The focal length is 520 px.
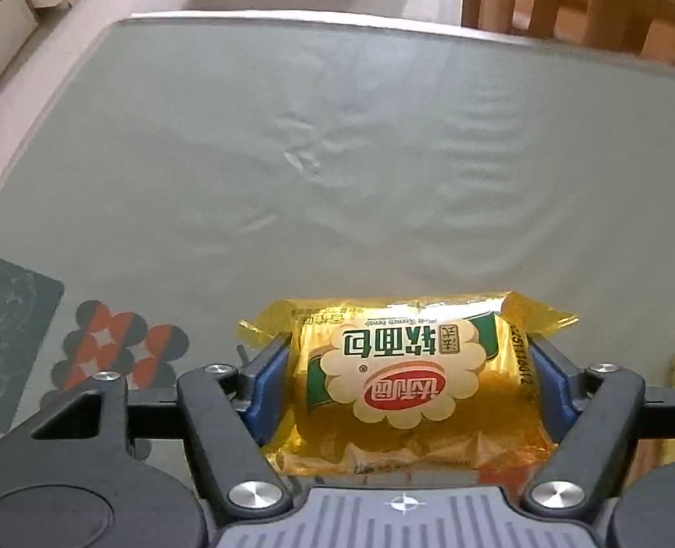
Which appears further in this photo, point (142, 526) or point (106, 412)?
point (106, 412)

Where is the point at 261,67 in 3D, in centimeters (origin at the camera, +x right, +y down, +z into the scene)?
(-5.6, -14.2, 33.7)

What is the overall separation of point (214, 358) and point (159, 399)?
6.40 inches

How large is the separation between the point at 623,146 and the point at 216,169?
24.6cm

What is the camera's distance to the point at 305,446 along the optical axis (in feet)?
0.395

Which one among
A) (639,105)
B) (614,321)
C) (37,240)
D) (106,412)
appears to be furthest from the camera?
(37,240)

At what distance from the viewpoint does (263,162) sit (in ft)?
0.981

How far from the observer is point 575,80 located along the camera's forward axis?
0.967 ft

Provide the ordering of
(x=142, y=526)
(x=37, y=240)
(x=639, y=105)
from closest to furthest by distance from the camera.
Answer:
(x=142, y=526) → (x=639, y=105) → (x=37, y=240)

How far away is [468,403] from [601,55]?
0.305 meters

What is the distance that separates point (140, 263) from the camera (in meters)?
0.281

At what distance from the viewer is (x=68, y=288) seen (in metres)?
0.282

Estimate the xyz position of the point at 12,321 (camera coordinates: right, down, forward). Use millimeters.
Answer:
(-206, 35, 278)

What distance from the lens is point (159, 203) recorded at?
29.8 cm

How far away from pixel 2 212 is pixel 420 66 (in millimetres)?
317

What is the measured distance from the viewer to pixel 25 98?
62.59 inches

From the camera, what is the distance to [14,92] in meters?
1.625

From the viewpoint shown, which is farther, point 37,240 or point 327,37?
point 327,37

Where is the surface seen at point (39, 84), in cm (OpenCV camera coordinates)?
(-114.5, -66.3, 161.2)

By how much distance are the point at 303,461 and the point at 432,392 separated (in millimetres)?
37

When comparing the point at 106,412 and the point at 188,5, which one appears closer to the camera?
the point at 106,412

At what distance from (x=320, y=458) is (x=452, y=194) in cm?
18.7

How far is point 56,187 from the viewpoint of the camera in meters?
0.319
